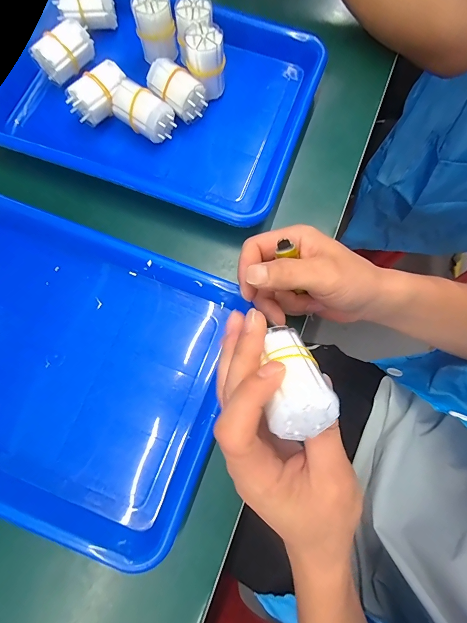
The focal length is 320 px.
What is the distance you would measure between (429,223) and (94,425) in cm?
76.0

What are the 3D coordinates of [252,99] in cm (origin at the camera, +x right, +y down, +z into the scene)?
(2.2, -24.8, 37.4)

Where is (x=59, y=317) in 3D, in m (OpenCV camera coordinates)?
(-0.172, 0.006, 0.316)

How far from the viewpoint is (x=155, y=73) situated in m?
0.34

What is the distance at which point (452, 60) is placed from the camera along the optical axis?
0.37m

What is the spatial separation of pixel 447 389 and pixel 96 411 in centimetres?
38.1

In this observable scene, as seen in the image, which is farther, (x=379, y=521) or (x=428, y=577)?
(x=379, y=521)

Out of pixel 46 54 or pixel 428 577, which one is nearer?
pixel 428 577

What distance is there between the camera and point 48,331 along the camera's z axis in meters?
0.31

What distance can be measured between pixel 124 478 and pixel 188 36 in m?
0.42

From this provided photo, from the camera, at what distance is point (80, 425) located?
0.29 metres

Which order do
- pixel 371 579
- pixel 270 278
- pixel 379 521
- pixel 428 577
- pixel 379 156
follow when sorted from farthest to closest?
pixel 379 156 > pixel 371 579 > pixel 379 521 > pixel 428 577 > pixel 270 278

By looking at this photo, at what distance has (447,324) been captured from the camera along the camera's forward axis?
0.30 m

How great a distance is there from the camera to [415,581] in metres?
0.27

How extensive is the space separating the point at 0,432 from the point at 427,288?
1.303 ft

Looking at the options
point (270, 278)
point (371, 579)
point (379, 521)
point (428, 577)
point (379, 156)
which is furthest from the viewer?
point (379, 156)

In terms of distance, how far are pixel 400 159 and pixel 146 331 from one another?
57.2 cm

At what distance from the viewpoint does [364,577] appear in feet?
1.17

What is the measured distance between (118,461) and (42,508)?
0.07 metres

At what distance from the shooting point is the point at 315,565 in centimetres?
19.6

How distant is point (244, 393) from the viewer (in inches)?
6.34

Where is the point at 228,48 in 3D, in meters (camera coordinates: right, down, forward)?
(-0.006, -0.314, 0.382)
